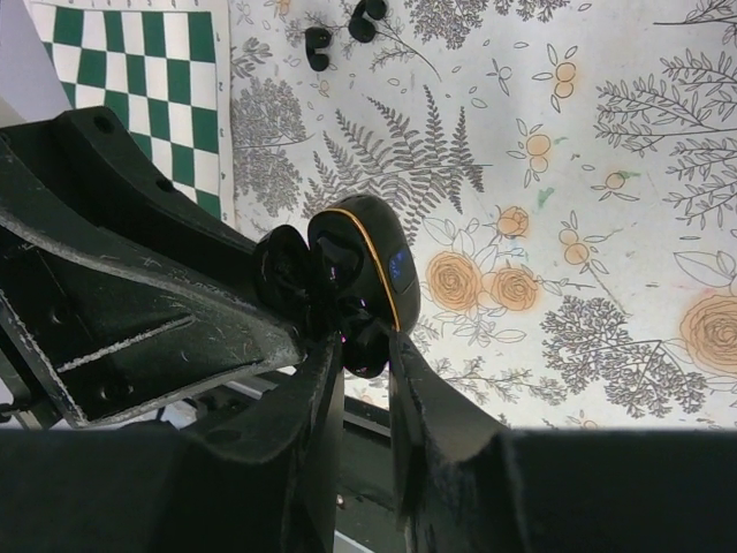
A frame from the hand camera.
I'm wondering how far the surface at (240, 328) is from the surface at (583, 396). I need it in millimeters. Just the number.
216
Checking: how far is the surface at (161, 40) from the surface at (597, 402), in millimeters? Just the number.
453
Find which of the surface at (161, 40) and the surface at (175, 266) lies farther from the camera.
surface at (161, 40)
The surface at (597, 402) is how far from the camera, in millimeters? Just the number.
279
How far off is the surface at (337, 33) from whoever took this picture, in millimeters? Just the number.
323
